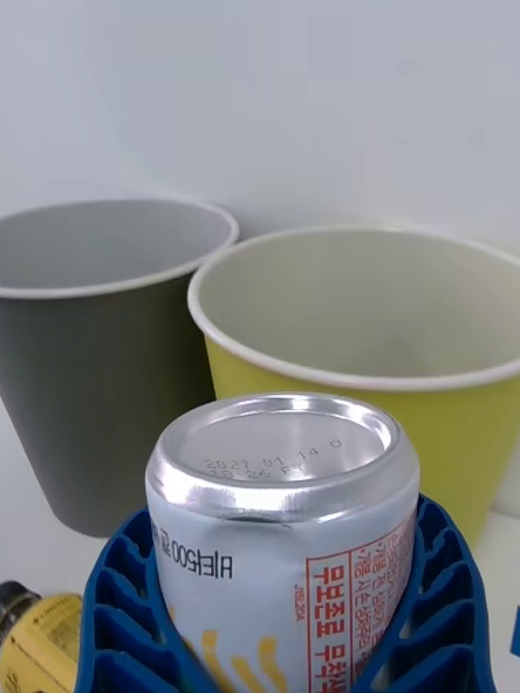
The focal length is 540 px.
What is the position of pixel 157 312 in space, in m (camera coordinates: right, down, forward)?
(-0.062, -0.021, 0.328)

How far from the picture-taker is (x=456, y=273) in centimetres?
35.0

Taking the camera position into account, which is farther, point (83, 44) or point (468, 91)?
point (83, 44)

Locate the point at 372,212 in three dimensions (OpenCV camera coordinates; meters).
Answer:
(0.081, -0.097, 0.381)

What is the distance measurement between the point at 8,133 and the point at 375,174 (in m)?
0.37

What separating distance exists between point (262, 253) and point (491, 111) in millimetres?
167

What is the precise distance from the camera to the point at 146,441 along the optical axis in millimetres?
390

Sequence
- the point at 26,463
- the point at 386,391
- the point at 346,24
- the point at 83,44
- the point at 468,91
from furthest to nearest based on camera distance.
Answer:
the point at 26,463 > the point at 83,44 > the point at 346,24 > the point at 468,91 > the point at 386,391

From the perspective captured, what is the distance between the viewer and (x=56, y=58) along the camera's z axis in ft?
1.50

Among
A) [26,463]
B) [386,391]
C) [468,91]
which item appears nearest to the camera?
[386,391]

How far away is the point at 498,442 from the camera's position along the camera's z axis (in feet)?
0.87

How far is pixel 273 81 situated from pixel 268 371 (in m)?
0.25

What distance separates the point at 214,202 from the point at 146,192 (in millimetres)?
71

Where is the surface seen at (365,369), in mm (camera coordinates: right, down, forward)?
(81, 18, 409)

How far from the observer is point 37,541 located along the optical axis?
1.447 ft

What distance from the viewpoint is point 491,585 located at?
391 mm

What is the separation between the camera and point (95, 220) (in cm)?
46.8

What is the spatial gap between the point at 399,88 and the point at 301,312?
163 millimetres

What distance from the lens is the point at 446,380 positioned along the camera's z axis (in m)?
0.21

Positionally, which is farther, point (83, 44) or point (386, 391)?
point (83, 44)

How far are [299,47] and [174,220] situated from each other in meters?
0.17

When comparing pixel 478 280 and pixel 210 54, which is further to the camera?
pixel 210 54

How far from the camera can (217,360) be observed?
273 mm
